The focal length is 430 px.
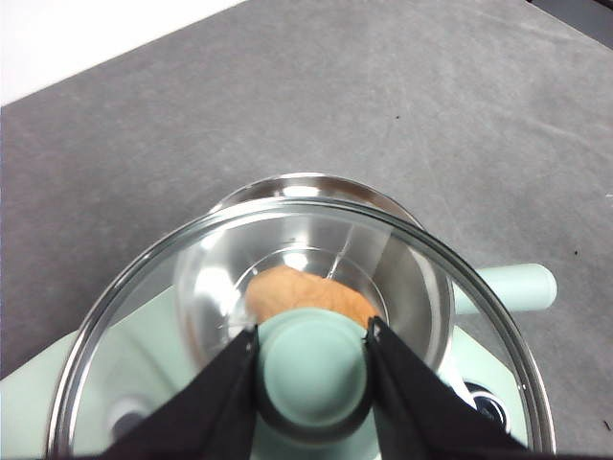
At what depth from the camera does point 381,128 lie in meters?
0.513

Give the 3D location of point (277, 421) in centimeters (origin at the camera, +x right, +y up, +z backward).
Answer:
(-0.8, -4.2, -9.6)

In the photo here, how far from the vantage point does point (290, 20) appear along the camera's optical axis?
0.606 m

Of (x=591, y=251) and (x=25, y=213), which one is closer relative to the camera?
(x=25, y=213)

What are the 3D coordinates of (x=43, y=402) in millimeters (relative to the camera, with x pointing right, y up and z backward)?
(-150, -95, -242)

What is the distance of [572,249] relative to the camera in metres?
0.451

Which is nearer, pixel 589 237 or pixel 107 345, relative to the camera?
pixel 107 345

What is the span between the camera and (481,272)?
289 millimetres

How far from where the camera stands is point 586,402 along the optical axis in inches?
14.49

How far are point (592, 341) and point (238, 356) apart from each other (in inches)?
16.18

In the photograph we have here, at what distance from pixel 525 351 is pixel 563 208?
39.3cm

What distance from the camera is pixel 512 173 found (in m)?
0.498

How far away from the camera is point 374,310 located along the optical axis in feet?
0.661

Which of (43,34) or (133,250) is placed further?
(43,34)

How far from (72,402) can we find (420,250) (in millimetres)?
133

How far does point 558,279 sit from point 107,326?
1.378 feet

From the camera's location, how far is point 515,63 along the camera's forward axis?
0.609 m

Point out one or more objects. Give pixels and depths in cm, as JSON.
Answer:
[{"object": "orange-brown potato", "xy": [302, 288], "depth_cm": 19.0}]
